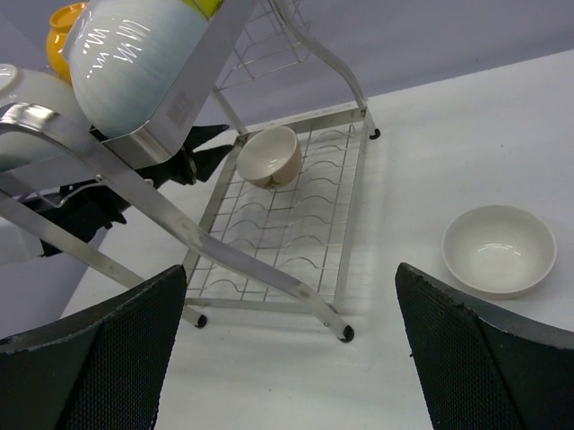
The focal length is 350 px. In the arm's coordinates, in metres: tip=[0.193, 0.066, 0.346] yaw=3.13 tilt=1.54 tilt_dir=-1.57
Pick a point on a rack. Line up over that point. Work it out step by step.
Rack: at (108, 163)
Where the gripper would land: (429, 404)
Error right in the image: about -0.133 m
Error up in the image: about 0.105 m
Image right, in the arm's axes = (cos(yaw), sin(yaw)) = (cos(3.13), sin(3.13)) = (-1.000, 0.012)
Image up, in the arm's axes = (-sin(yaw), cos(yaw)) = (-0.012, -1.000)
Move = error right * image right + error up * image up = -0.133 * (-1.000, 0.012) + 0.105 * (-0.012, -1.000) = (0.132, -0.107) m
Goal = tip + move = (0.193, 0.066) + (0.132, -0.107) = (0.325, -0.041) m
Distance to move = sqrt(0.132^2 + (-0.107)^2) = 0.170 m
Already lined up (within 0.02 m)? 0.170 >= 0.02, so no
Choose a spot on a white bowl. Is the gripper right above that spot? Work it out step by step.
White bowl: at (499, 248)
Where the gripper would land: (429, 404)
Error right in the image: about 0.125 m
Error up in the image: about 0.168 m
Image right, in the arm's axes = (cos(yaw), sin(yaw)) = (cos(3.13), sin(3.13)) = (-1.000, 0.012)
Image up, in the arm's axes = (-sin(yaw), cos(yaw)) = (-0.012, -1.000)
Move = error right * image right + error up * image up = 0.125 * (-1.000, 0.012) + 0.168 * (-0.012, -1.000) = (-0.127, -0.167) m
Goal = tip + move = (0.193, 0.066) + (-0.127, -0.167) = (0.066, -0.101) m
Distance to move = sqrt((-0.127)^2 + (-0.167)^2) = 0.210 m
Lined up (within 0.02 m)? 0.210 >= 0.02, so no
